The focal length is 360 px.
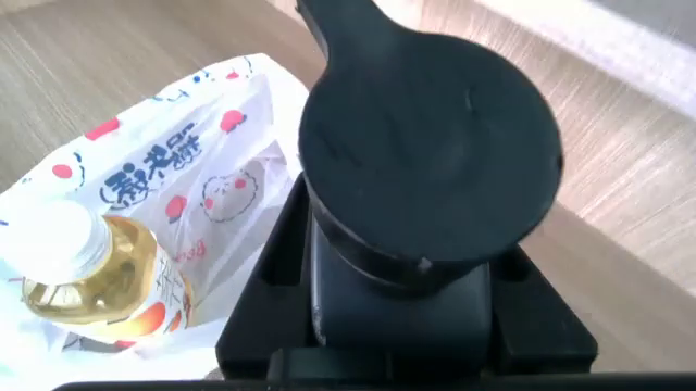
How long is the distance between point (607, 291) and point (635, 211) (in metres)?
0.103

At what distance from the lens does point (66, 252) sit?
0.169m

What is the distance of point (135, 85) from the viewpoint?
46.7cm

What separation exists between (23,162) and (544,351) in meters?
0.503

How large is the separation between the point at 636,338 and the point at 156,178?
508mm

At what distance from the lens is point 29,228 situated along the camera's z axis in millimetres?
170

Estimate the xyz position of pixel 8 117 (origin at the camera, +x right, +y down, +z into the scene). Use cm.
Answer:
(-39.6, -8.8, 40.9)

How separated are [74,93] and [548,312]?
0.557m

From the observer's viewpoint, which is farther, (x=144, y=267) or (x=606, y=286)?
(x=606, y=286)

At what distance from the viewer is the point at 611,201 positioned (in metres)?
0.345

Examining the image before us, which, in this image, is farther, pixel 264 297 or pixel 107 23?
pixel 107 23

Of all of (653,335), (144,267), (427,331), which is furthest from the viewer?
(653,335)

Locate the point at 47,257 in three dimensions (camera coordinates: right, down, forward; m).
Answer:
(-0.142, 0.031, 0.166)

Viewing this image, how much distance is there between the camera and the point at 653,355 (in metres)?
0.351

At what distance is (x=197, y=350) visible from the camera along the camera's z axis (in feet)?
0.784

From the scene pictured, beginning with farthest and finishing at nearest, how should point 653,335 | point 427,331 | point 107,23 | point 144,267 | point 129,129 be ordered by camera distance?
point 107,23
point 653,335
point 129,129
point 144,267
point 427,331

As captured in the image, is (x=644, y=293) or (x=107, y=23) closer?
(x=644, y=293)

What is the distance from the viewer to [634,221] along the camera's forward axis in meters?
0.339

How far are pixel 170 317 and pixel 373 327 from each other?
9.55 inches

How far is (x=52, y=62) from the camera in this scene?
0.470 meters

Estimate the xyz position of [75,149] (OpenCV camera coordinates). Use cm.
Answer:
(-20.2, -3.3, 26.0)

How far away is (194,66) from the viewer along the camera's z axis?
503 mm

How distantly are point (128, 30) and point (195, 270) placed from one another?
420mm
